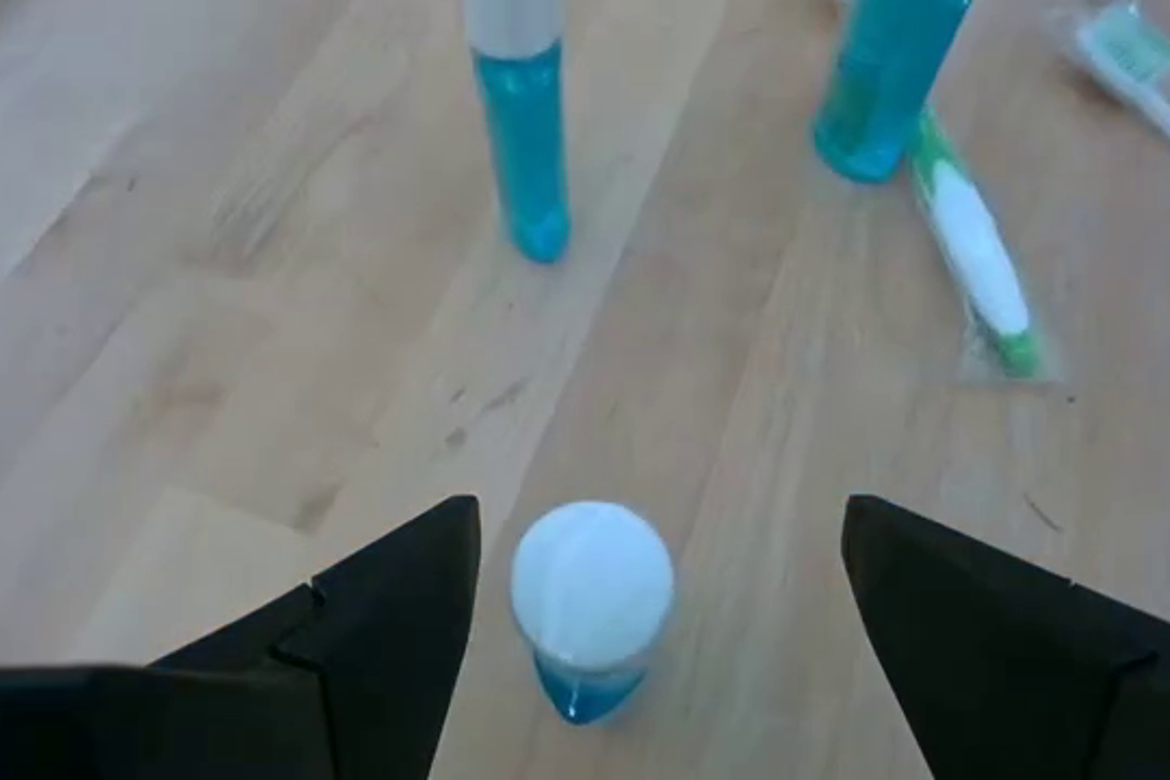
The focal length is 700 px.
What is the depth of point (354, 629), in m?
0.07
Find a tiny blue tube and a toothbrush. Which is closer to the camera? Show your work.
Tiny blue tube: at (900, 33), depth ≈ 18.2 cm
Toothbrush: at (963, 219), depth ≈ 21.2 cm
Comparison: 18.2 < 21.2
Answer: tiny blue tube
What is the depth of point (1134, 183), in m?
0.22
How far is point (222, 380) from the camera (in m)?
0.21
